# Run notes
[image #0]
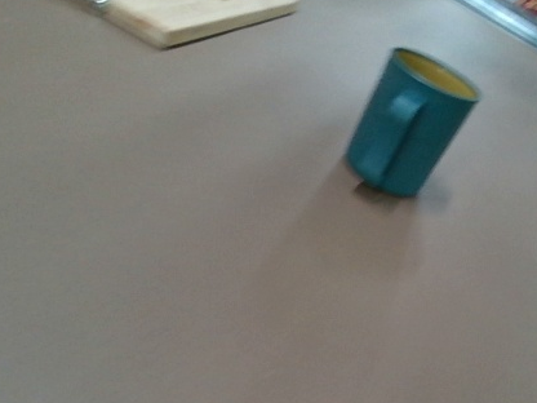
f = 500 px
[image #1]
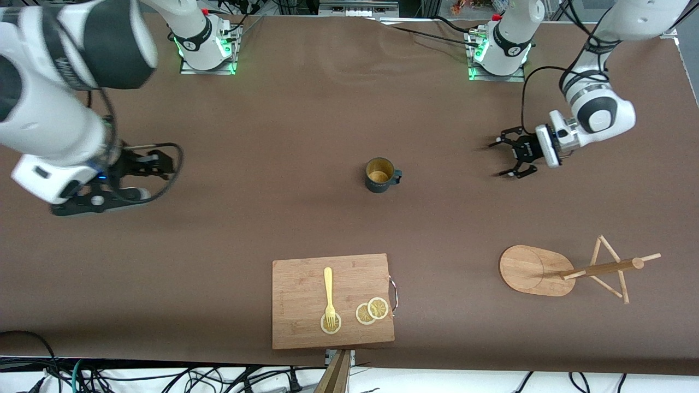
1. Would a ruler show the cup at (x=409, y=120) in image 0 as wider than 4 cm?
yes
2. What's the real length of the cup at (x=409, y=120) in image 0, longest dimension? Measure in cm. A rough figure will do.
13 cm
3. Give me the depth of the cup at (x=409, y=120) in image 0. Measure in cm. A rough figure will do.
37 cm
